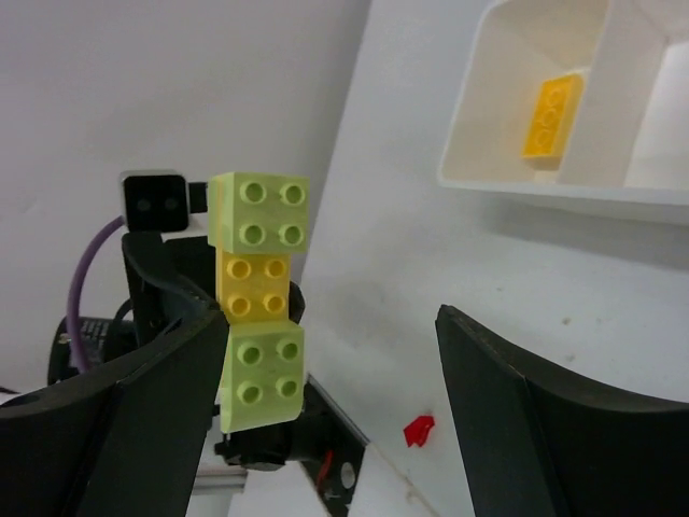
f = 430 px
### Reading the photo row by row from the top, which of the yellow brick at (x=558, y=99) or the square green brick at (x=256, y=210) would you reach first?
The yellow brick.

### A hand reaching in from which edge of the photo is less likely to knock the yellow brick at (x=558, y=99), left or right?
Left.

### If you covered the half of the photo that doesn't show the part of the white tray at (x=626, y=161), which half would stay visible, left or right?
Right.

